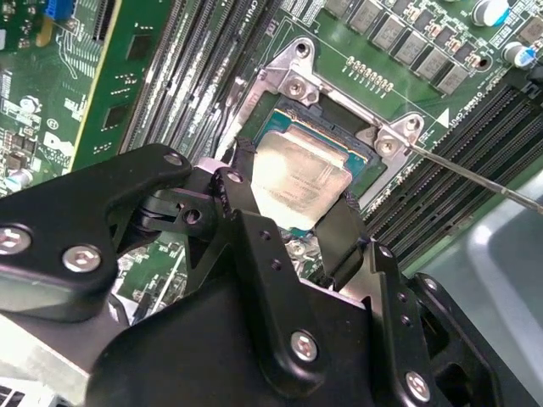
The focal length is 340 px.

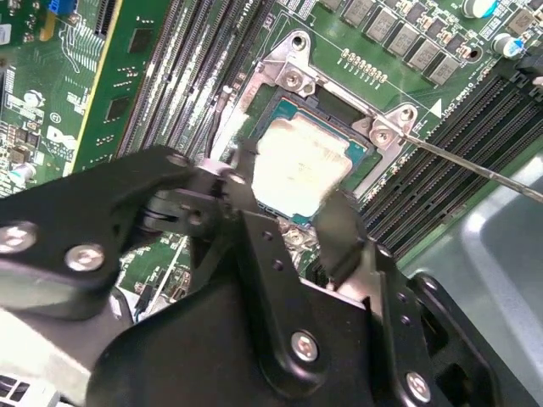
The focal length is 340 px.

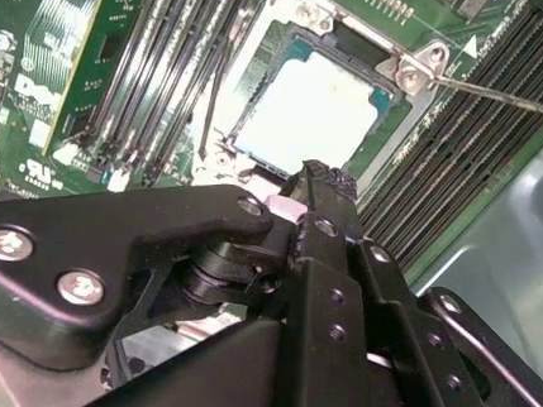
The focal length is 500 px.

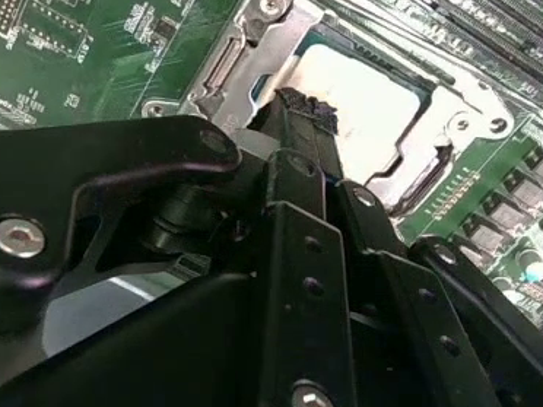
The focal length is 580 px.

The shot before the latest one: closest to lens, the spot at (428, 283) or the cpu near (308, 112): cpu near (308, 112)
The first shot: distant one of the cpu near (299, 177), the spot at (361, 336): cpu near (299, 177)
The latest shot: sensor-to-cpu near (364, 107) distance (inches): 6.9
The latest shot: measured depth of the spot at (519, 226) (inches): 8.0
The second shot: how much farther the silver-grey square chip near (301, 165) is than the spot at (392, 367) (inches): 3.4
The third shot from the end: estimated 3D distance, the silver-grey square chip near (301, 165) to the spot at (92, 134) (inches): 3.5
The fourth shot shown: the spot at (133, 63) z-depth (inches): 7.0
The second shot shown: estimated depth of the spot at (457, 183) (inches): 6.4
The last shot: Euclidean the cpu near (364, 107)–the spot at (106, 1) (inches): 3.3
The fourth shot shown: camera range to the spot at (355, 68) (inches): 6.6
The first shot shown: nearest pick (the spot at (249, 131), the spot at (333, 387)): spot at (333, 387)
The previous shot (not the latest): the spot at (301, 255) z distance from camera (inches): 4.1
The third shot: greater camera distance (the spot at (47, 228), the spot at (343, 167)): spot at (343, 167)
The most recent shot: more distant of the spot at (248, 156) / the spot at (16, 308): spot at (248, 156)
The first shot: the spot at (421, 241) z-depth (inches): 6.9
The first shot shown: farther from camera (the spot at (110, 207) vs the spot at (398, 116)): spot at (398, 116)
